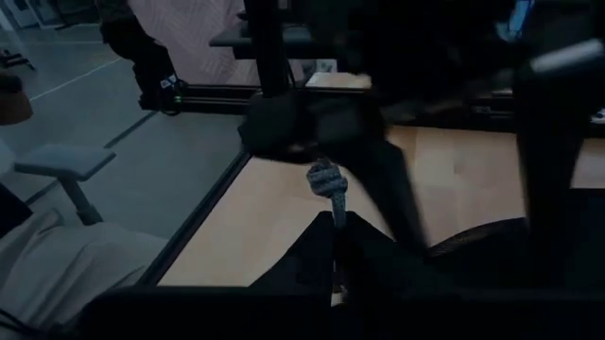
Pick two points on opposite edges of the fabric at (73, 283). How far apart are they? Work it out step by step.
True span ≈ 19.2 cm
Edges: (66, 321), (85, 227)
Span in pixels = √((85 − 66)² + (321 − 227)²) = 96 px
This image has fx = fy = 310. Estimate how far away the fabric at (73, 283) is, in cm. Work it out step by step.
Depth = focal length × true span ÷ span in pixels = 310 × 19.2 ÷ 96 = 62.0 cm
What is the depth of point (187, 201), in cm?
146.7
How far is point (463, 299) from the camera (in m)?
0.035
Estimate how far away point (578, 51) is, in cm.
9.8
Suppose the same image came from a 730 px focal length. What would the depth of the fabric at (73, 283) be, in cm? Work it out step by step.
Depth = focal length × true span ÷ span in pixels = 730 × 19.2 ÷ 96 = 146.0 cm
